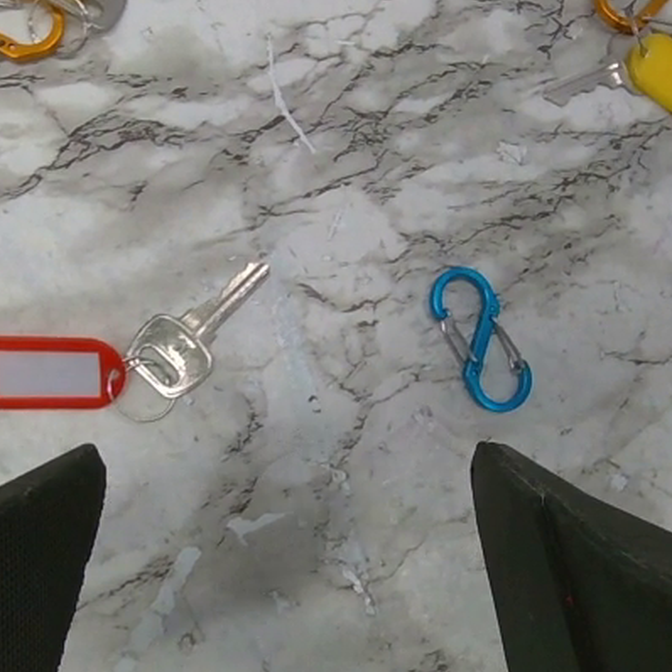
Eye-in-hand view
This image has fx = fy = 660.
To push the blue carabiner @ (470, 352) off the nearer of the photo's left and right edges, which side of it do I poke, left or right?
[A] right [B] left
[B]
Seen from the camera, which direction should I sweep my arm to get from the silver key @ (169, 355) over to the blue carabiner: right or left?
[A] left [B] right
[B]
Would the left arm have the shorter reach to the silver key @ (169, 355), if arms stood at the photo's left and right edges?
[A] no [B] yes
[B]
